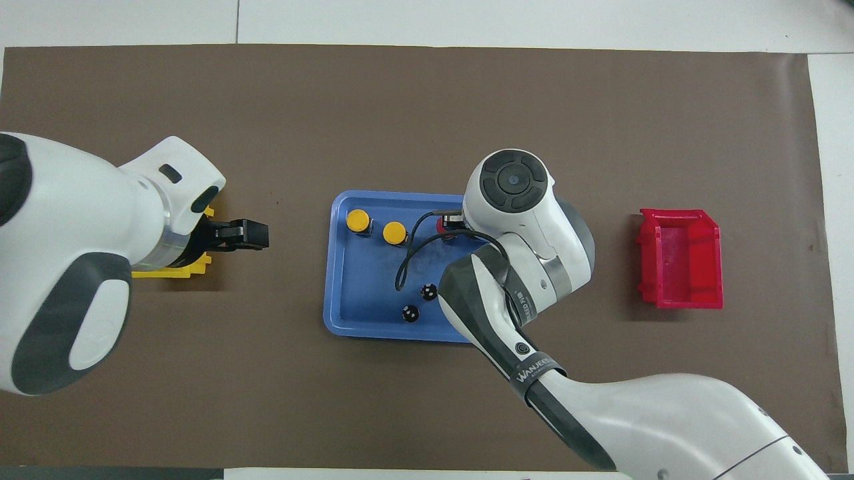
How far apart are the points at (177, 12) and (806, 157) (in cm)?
126.7
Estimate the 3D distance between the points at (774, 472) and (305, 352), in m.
0.70
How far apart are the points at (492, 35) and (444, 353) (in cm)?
62.6
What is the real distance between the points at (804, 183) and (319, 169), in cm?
92.9
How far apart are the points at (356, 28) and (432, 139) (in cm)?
27.4
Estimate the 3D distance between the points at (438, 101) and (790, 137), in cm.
68.2
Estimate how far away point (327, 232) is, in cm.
84.5
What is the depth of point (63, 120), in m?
0.89
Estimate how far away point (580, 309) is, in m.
0.84
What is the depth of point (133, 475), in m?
1.57
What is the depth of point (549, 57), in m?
0.89
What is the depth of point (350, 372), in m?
0.83
